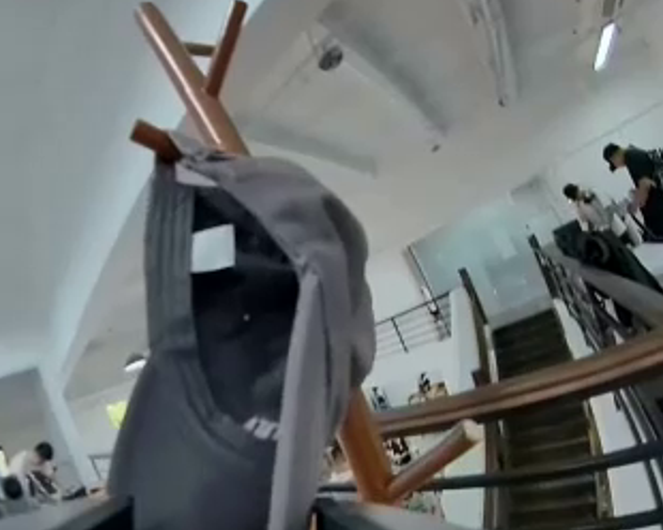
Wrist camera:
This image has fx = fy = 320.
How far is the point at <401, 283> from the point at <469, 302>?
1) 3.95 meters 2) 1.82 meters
2
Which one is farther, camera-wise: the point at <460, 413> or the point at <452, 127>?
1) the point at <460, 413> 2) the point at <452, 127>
2
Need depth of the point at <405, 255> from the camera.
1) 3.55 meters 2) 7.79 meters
2
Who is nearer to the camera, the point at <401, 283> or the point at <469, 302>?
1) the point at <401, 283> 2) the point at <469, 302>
2
